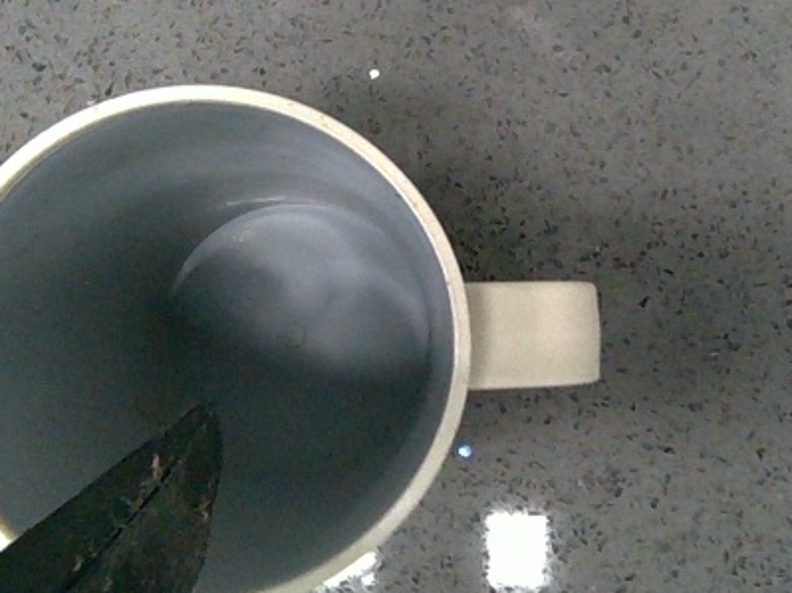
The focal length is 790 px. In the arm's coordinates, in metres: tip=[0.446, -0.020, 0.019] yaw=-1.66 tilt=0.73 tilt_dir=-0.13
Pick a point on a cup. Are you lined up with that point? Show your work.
Cup: at (185, 244)
Spot straight below the gripper: (477, 411)
Gap right in the image ≈ -0.077 m
Gap up in the image ≈ 0.041 m
Image right, in the arm's axes = (cos(yaw), sin(yaw)) = (cos(-1.66), sin(-1.66)) = (-0.089, -0.996)
Image up, in the arm's axes = (-sin(yaw), cos(yaw)) = (0.996, -0.089)
Move = gap right × image right + gap up × image up = -0.077 × (-0.089, -0.996) + 0.041 × (0.996, -0.089) = (0.048, 0.073) m
New position = tip + move = (0.446, -0.020) + (0.048, 0.073) = (0.494, 0.053) m
Distance to move = √(0.048² + 0.073²) = 0.087 m
Lined up (within 0.02 m)? 0.087 ≥ 0.02, so no
